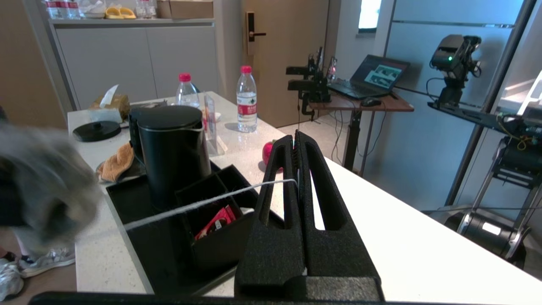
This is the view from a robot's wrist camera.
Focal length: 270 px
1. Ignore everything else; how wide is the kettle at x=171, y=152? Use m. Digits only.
0.122
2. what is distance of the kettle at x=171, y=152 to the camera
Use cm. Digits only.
50.2
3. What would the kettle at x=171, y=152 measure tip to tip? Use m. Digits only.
0.172
